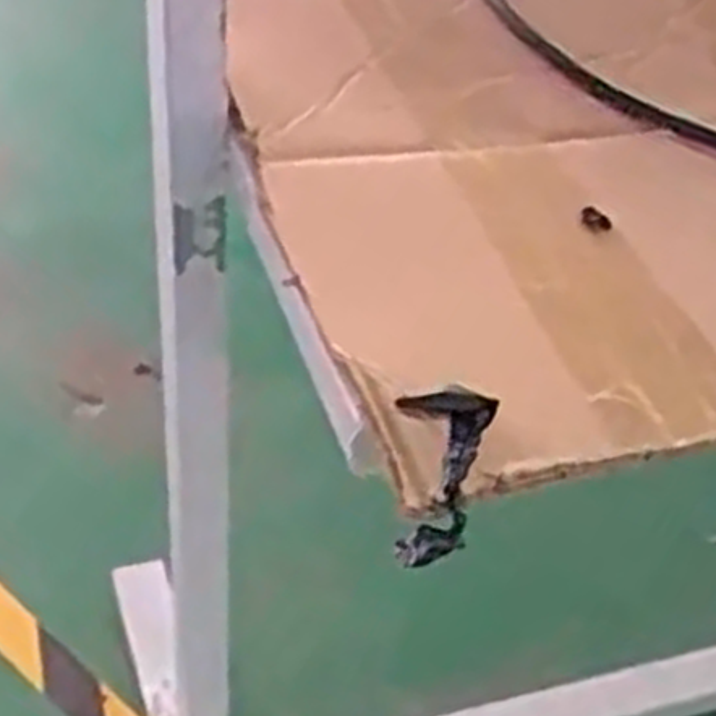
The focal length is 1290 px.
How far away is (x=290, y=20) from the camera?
0.674m

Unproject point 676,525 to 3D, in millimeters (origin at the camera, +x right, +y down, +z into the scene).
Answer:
(278, 146, 1109)

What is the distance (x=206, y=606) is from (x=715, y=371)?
0.424 meters

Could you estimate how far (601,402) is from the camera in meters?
0.468

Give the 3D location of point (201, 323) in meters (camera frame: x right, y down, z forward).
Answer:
(-0.080, -0.018, 0.667)

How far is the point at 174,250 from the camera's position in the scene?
0.637 meters

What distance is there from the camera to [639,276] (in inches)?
21.32

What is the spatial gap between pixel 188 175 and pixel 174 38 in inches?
2.58

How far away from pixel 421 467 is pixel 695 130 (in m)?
0.248

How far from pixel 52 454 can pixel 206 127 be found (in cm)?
96.8

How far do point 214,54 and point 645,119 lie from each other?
20.1 centimetres

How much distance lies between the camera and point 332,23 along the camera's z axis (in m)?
0.668

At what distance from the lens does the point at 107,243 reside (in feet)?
5.433

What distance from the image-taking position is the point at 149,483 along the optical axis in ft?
4.815

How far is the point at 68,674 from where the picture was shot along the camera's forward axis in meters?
1.087

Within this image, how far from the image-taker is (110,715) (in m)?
1.057

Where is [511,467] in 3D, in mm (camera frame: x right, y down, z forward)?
(52, 37, 439)

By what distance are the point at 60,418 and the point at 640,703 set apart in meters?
0.759
